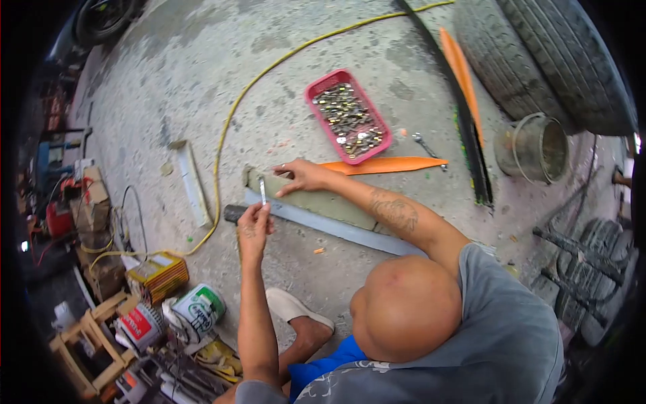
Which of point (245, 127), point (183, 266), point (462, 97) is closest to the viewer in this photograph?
point (462, 97)

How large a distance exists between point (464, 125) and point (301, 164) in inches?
17.55

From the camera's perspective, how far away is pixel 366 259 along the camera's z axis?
562 mm

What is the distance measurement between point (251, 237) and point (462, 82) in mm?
687

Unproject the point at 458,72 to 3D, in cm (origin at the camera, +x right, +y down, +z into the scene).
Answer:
(36.8, -37.7, 43.6)

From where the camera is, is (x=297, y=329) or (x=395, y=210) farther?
(x=297, y=329)

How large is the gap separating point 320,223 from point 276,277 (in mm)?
255

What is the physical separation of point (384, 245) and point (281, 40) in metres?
0.666

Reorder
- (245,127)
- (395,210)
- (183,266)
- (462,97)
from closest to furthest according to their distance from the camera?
(395,210)
(462,97)
(245,127)
(183,266)

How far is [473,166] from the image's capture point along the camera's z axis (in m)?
0.476

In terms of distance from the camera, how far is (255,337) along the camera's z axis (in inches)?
12.56

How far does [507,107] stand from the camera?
1.285 feet

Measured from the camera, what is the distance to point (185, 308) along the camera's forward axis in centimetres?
49.8

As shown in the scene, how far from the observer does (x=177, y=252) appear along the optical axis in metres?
0.659

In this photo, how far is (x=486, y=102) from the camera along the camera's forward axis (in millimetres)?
441

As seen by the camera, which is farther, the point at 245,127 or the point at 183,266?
the point at 183,266

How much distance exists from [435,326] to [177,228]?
0.862 metres

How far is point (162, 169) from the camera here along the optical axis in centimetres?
60.5

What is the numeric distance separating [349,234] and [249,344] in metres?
0.352

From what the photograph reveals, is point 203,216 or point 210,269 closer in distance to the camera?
point 203,216

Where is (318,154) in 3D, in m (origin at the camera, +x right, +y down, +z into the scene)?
(-0.038, -0.120, 0.527)

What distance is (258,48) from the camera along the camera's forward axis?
1.600 feet

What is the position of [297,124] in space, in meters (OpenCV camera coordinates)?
(-0.095, -0.203, 0.521)
